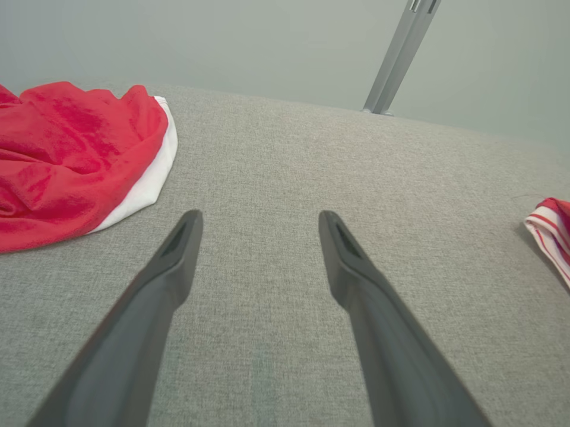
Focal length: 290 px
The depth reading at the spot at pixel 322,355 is 7 inches.
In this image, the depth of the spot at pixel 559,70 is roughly 29 inches.
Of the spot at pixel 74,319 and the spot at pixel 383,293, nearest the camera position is the spot at pixel 383,293.
